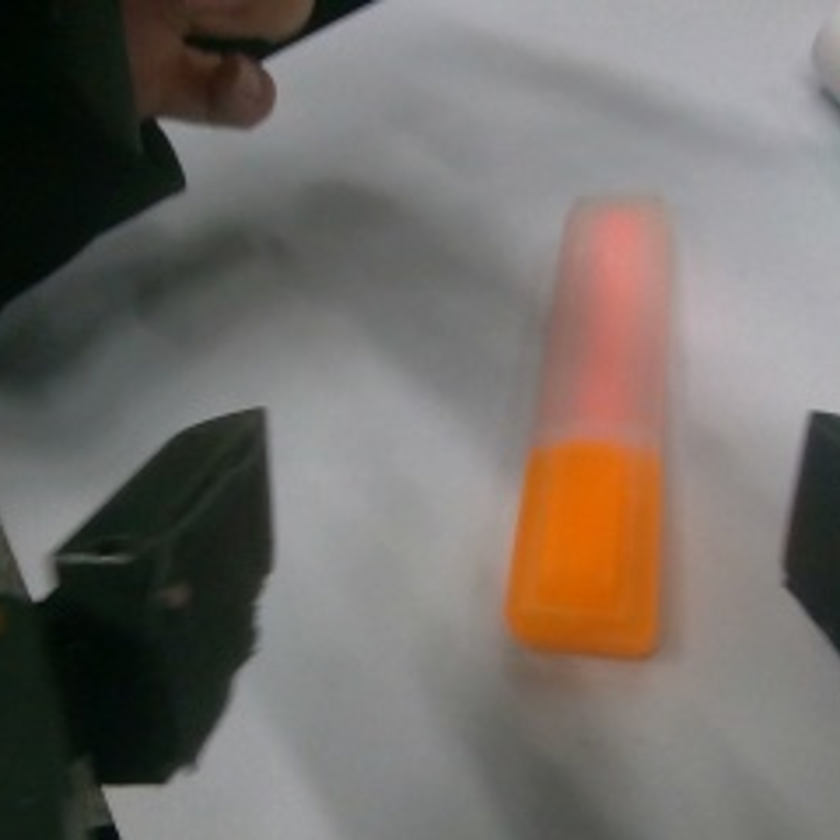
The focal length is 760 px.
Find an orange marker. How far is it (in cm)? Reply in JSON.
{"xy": [586, 554], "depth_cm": 13.4}
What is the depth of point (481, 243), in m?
0.213
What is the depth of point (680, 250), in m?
0.195
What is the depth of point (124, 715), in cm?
6.7
